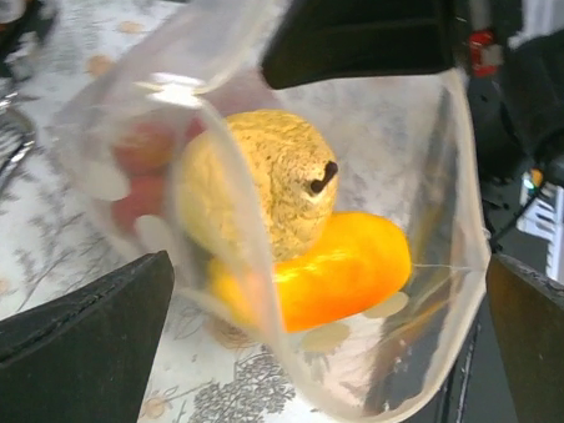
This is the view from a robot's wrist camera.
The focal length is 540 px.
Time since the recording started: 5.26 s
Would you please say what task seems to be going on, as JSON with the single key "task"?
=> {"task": "handling produce-like items in a see-through bag or container"}
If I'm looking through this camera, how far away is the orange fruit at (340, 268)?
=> 0.261 meters
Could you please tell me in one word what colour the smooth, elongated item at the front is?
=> Orange
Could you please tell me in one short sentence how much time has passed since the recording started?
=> 5.26 s have passed since the recording started.
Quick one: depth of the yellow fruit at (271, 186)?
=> 0.217 meters
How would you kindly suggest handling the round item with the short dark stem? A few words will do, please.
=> Grip gently around its sides
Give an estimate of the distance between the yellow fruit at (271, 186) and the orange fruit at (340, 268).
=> 0.067 meters
